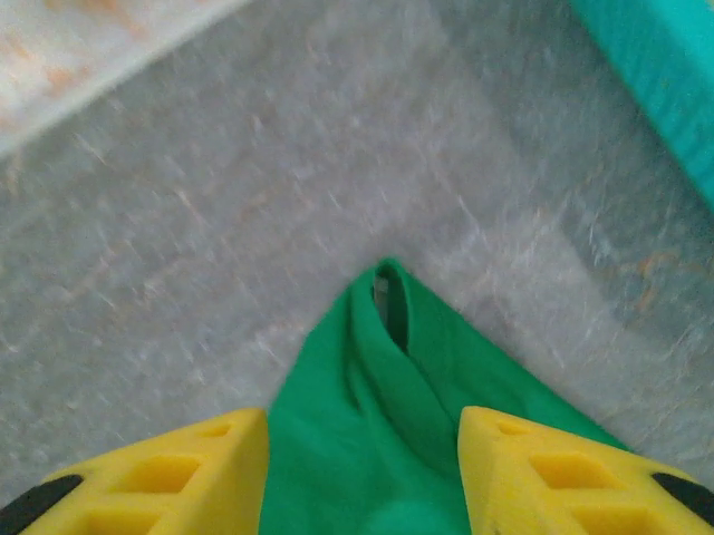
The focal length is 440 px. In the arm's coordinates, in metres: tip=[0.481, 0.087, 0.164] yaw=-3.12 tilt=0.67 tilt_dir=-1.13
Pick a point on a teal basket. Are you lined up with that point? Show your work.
Teal basket: at (658, 41)
Going straight down, the gripper lands at: (442, 371)
Offset right in the picture: about 0.082 m
Offset up in the picture: about 0.113 m
Picture right, in the arm's axes = (cos(yaw), sin(yaw)) = (cos(-3.12), sin(-3.12)) = (-1.000, -0.022)
Picture up, in the arm's axes = (-sin(yaw), cos(yaw)) = (0.022, -1.000)
Move = offset right * picture right + offset up * picture up = 0.082 * (-1.000, -0.022) + 0.113 * (0.022, -1.000) = (-0.080, -0.115) m
Target = tip + move = (0.481, 0.087) + (-0.080, -0.115) = (0.401, -0.028) m
Distance to move = sqrt((-0.080)^2 + (-0.115)^2) = 0.140 m
Lined up (within 0.02 m)? 0.140 >= 0.02, so no
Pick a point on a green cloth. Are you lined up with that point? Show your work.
Green cloth: at (363, 420)
Going straight down, the gripper lands at: (442, 371)
Offset right in the picture: about -0.041 m
Offset up in the picture: about -0.026 m
Picture right, in the arm's axes = (cos(yaw), sin(yaw)) = (cos(-3.12), sin(-3.12)) = (-1.000, -0.022)
Picture up, in the arm's axes = (-sin(yaw), cos(yaw)) = (0.022, -1.000)
Move = offset right * picture right + offset up * picture up = -0.041 * (-1.000, -0.022) + (-0.026) * (0.022, -1.000) = (0.040, 0.027) m
Target = tip + move = (0.481, 0.087) + (0.040, 0.027) = (0.521, 0.114) m
Distance to move = sqrt(0.040^2 + 0.027^2) = 0.048 m
Lined up (within 0.02 m)? 0.048 >= 0.02, so no
